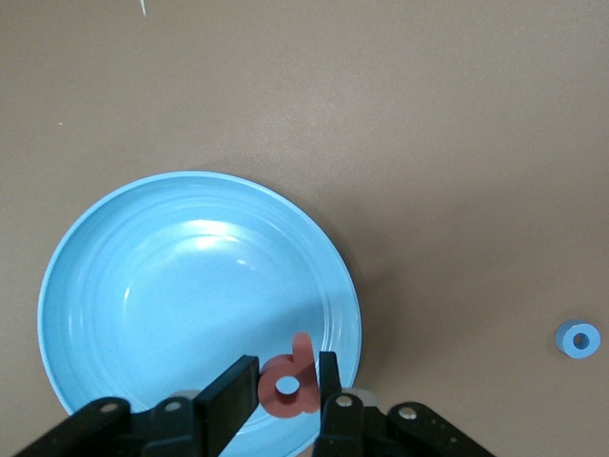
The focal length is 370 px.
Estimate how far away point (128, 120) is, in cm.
23.3
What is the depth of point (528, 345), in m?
0.249
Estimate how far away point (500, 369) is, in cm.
25.1
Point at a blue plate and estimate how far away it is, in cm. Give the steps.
Position in the image: (188, 271)
Endpoints: (39, 306), (345, 268)
Apparent size = sqrt((345 - 39)^2 + (306 - 268)^2) = 308 px
Physical size ≈ 18.7 cm
Distance from the camera = focal length * physical size / apparent size = 370 * 18.7 / 308 = 22.5 cm
